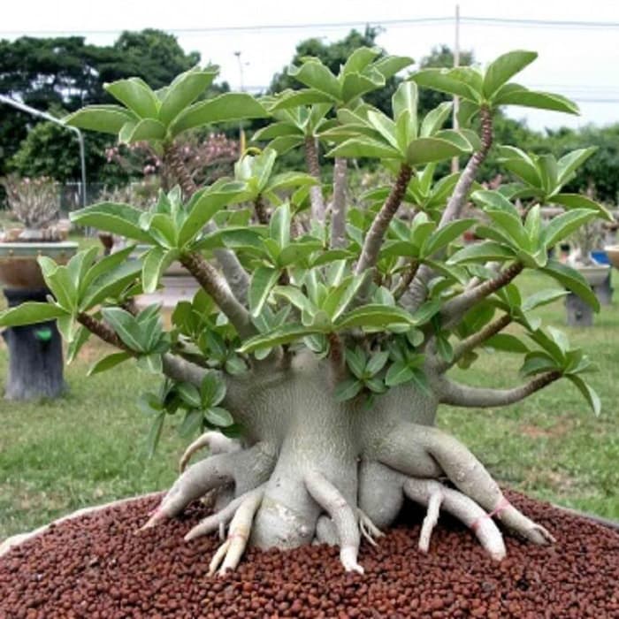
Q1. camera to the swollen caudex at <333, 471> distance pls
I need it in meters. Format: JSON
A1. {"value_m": 1.939}

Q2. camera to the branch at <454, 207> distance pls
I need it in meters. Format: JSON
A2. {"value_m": 1.931}

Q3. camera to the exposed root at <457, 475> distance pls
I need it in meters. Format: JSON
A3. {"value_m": 1.966}

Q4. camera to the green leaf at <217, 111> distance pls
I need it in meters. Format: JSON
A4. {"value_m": 1.758}

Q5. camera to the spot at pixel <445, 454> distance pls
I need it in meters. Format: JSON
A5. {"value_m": 1.960}

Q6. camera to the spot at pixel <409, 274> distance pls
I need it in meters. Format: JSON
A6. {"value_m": 1.926}

